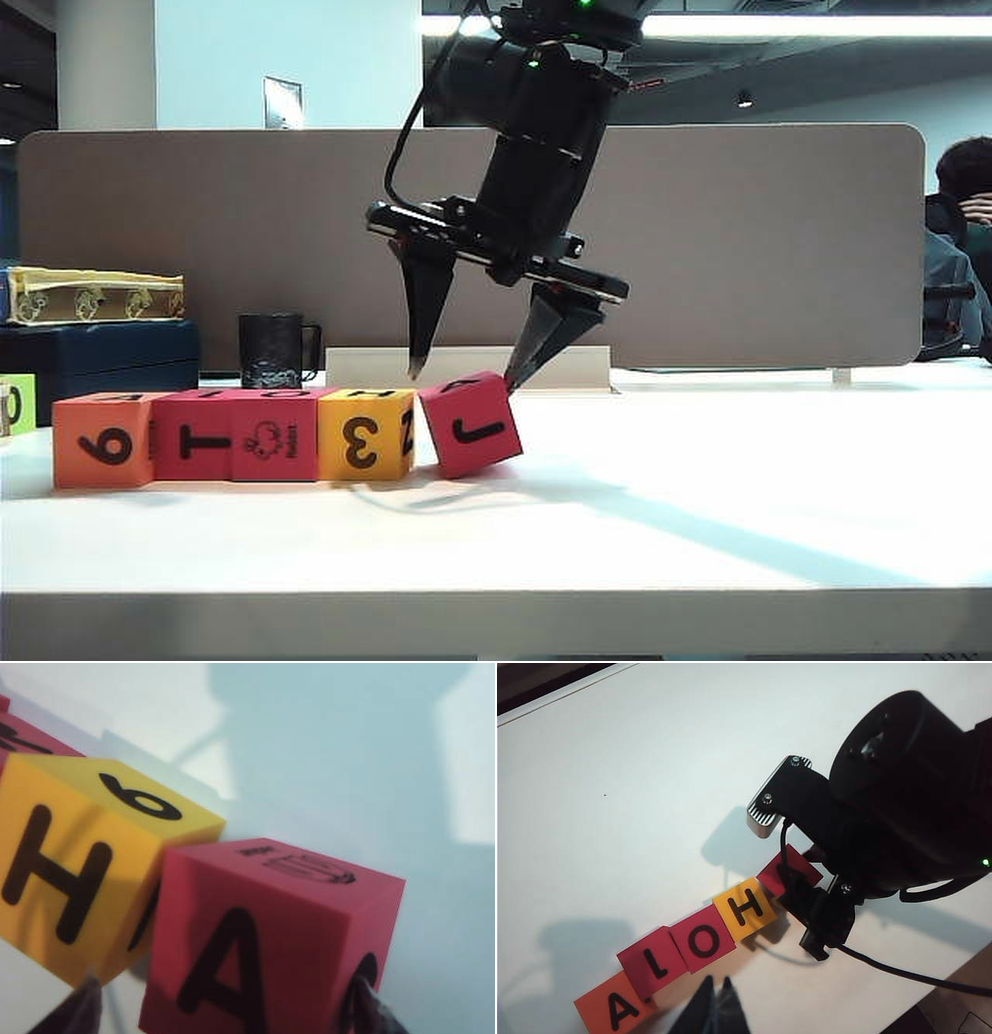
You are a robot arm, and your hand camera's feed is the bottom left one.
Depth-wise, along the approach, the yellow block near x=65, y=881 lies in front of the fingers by 1.1 in.
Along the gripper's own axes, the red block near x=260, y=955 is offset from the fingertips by 0.3 in to the right, 0.3 in up and 0.1 in forward.
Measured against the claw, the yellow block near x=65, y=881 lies left.
